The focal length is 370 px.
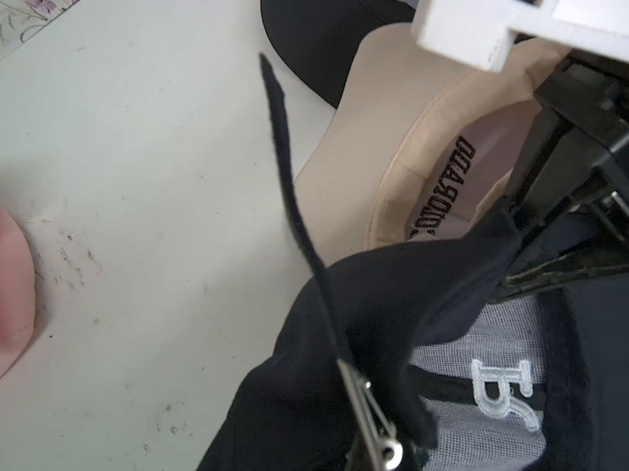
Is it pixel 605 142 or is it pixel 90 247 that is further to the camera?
pixel 90 247

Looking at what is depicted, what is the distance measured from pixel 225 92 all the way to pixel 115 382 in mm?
240

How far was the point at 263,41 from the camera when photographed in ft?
1.206

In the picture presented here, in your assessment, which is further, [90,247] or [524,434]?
[90,247]

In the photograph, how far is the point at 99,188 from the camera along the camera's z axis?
0.374 m

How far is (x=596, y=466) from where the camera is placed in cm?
15.4

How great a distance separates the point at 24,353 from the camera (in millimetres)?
349

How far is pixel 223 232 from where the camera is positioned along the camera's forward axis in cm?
32.4

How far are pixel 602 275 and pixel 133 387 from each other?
1.038ft

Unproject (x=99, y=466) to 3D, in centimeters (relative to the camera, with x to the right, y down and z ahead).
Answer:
(-14.7, 15.3, 30.4)

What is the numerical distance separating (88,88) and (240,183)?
0.201 metres

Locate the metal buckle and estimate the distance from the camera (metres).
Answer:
[377, 432], 0.080 metres

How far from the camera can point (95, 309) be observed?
34.0 centimetres

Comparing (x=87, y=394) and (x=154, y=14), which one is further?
(x=154, y=14)

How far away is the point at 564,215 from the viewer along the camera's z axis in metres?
0.126

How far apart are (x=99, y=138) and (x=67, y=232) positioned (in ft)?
0.282

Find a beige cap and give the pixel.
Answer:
[377,126]

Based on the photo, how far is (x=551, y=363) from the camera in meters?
0.174

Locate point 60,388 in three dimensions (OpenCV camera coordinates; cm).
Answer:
(-18.7, 10.8, 33.0)
